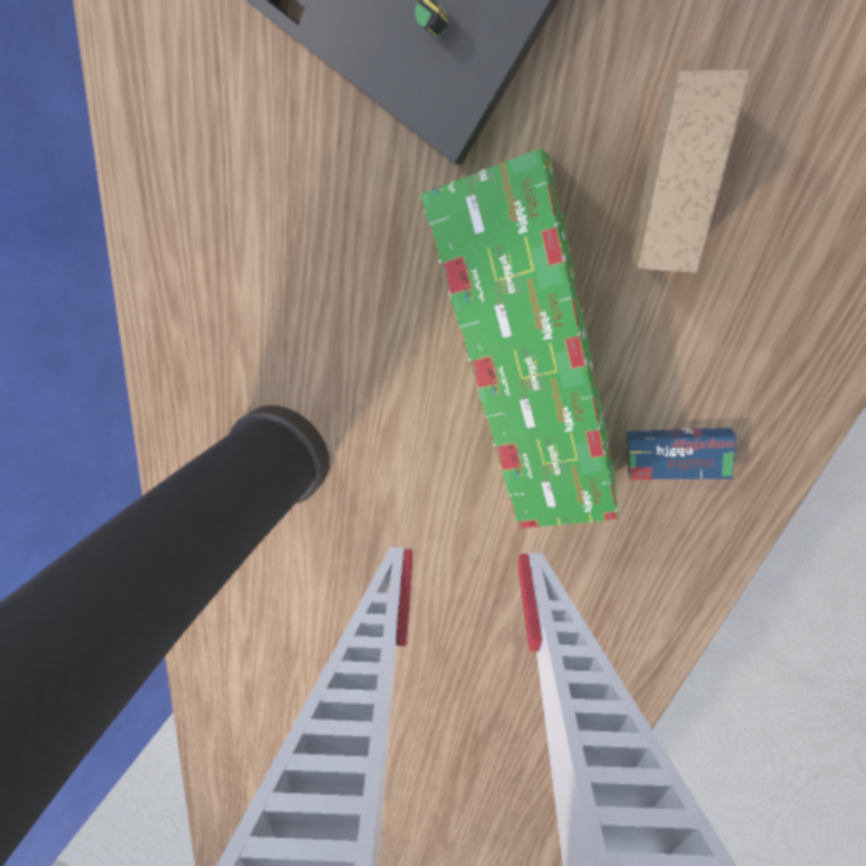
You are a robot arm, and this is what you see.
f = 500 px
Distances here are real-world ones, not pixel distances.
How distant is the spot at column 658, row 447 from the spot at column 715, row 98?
About 0.197 m.
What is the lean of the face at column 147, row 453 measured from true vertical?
About 90 deg.
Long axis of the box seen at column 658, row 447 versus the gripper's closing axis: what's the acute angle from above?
About 12 deg.
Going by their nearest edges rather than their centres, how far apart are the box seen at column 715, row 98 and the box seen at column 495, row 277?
About 0.033 m.
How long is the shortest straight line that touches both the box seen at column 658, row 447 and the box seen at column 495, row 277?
About 0.009 m.
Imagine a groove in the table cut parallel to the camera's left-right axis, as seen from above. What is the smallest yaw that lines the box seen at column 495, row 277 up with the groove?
About 72 deg.
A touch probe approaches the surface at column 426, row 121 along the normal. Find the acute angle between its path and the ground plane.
About 90 deg.
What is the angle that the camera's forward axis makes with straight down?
About 30 deg.
